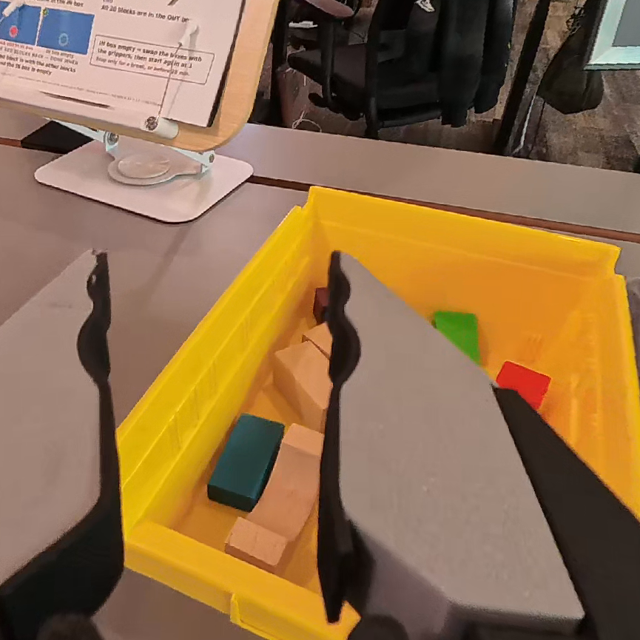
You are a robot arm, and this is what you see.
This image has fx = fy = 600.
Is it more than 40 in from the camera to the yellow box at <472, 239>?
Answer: No
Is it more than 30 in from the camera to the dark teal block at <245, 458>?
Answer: No
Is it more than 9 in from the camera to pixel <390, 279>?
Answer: Yes
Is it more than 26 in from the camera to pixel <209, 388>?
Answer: No
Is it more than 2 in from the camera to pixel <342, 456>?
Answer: Yes
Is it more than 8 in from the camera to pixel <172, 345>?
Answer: Yes
